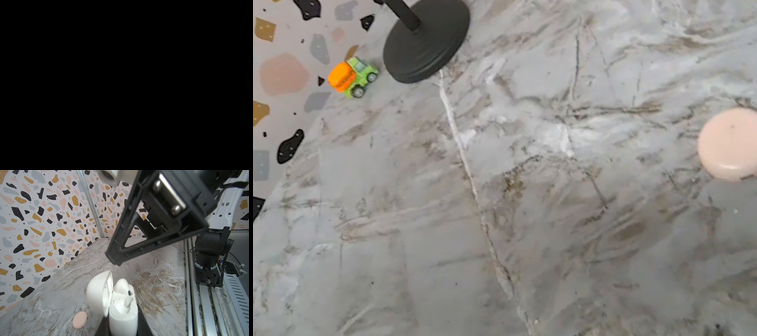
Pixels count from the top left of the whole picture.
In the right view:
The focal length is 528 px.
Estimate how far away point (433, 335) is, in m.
0.415
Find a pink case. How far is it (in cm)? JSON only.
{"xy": [735, 142], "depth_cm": 34.9}
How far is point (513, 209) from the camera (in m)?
0.436
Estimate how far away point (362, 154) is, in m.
0.572
